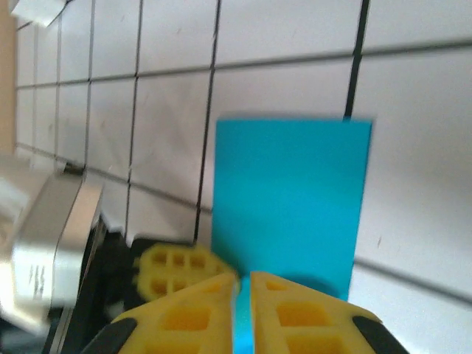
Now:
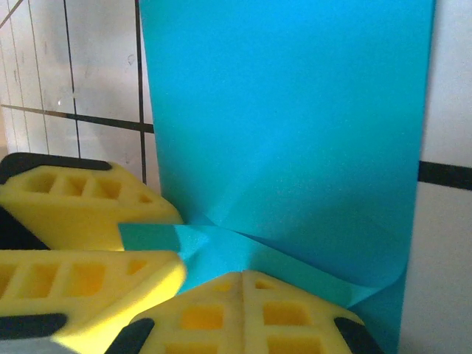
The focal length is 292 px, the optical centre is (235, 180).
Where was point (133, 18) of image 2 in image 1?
[200, 144]
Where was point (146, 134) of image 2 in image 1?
[202, 214]
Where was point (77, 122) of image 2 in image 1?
[131, 186]
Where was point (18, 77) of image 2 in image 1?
[56, 133]
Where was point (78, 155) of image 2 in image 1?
[126, 211]
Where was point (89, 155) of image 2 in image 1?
[139, 213]
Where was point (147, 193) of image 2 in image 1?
[207, 250]
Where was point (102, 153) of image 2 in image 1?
[154, 214]
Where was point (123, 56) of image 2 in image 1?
[187, 161]
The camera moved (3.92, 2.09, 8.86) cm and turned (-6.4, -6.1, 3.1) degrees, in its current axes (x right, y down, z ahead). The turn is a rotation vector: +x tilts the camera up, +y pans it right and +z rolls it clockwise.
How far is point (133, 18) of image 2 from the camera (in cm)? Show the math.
Match in image 1: (200, 144)
Lens distortion: small
Without the rotation = (200, 144) rotated by (6.4, 6.1, -3.1) degrees = (228, 112)
Shift in x = 228 − 133 = 95 px
Pixels from centre = 228 − 235 = -7 px
Depth = (focal length × move right − pixels from centre × move ahead) ÷ shift = (292 × 3.92 − (-7) × 8.86) ÷ 95 = (1144.64 − (-62.02)) ÷ 95 = 1206.66 ÷ 95 = 12.7 cm
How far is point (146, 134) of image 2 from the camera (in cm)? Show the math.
Match in image 1: (202, 214)
Lens distortion: small
Without the rotation = (202, 214) rotated by (6.4, 6.1, -3.1) degrees = (234, 182)
Shift in x = 234 − 146 = 88 px
Pixels from centre = 234 − 235 = -1 px
Depth = (focal length × move right − pixels from centre × move ahead) ÷ shift = (292 × 3.92 − (-1) × 8.86) ÷ 88 = (1144.64 − (-8.86)) ÷ 88 = 1153.5 ÷ 88 = 13.1 cm
